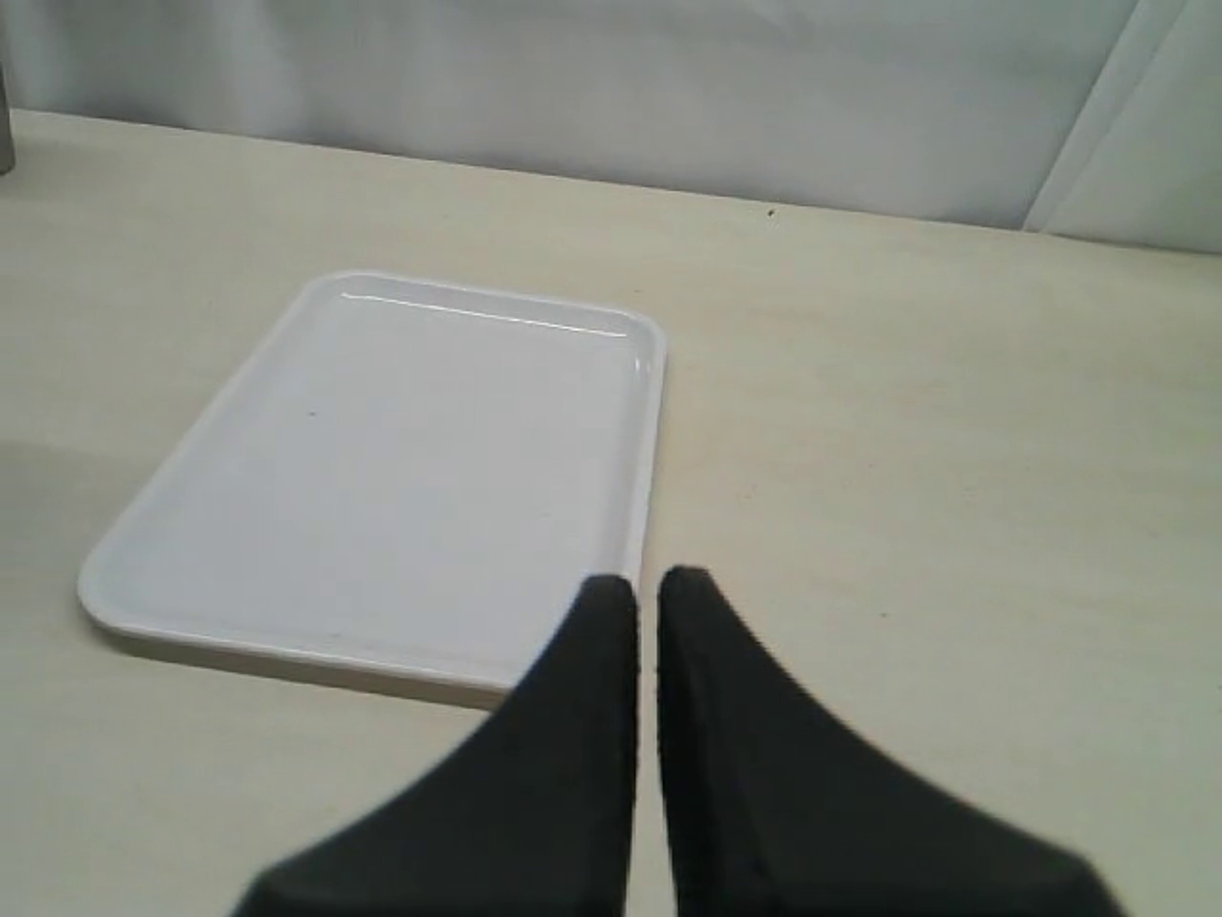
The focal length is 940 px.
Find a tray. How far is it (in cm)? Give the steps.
Position in the image: (392, 501)
Edges: (177, 445), (646, 512)
Apparent size = sqrt((646 - 177)^2 + (512 - 445)^2) = 474 px
Actual size: about 20.0 cm
Distance from the camera = focal length * actual size / apparent size = 940 * 20.0 / 474 = 39.7 cm
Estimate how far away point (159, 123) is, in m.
0.71
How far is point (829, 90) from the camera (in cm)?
67.6
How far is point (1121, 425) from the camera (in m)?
0.53
